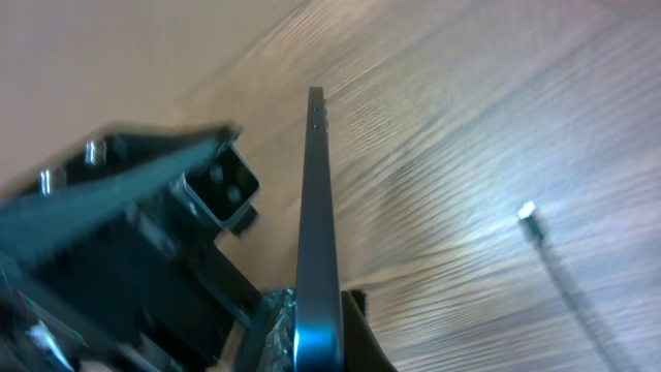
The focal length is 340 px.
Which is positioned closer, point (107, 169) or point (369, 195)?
point (107, 169)

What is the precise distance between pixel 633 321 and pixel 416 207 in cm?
17.9

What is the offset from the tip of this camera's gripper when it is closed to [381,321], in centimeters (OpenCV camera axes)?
(5.3, 9.8, 22.9)

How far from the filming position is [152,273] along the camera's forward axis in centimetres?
15.1

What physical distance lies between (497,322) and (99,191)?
0.298 metres

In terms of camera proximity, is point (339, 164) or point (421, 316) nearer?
point (421, 316)

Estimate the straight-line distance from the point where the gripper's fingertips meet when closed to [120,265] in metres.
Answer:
0.098

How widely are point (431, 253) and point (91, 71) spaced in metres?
0.499

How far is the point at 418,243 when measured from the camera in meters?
0.324

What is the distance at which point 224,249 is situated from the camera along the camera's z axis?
0.440 metres

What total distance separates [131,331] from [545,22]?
1.306 feet

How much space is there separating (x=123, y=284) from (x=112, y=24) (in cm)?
40.7

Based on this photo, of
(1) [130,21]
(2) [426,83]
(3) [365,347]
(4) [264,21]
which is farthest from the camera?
(4) [264,21]

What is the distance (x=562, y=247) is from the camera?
10.59 inches

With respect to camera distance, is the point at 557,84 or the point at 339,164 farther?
the point at 339,164

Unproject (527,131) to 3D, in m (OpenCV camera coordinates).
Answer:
(0.180, -0.048, 0.300)

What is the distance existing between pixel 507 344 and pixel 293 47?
422 millimetres

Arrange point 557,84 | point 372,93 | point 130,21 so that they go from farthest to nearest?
point 130,21 → point 372,93 → point 557,84

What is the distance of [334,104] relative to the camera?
0.408 metres

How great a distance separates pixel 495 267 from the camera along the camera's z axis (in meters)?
0.289

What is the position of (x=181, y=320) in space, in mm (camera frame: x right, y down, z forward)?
(-68, 64, 155)

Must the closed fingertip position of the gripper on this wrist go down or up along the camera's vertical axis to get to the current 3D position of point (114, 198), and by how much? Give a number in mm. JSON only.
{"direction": "up", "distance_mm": 30}

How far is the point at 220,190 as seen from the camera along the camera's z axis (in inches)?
8.35

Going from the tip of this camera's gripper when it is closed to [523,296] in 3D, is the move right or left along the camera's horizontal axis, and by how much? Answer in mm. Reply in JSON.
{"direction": "right", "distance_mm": 162}

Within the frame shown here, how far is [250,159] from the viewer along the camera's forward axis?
1.492ft

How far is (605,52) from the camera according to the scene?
28.4 centimetres

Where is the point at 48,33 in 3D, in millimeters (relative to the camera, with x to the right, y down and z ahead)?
(-334, -180, 397)
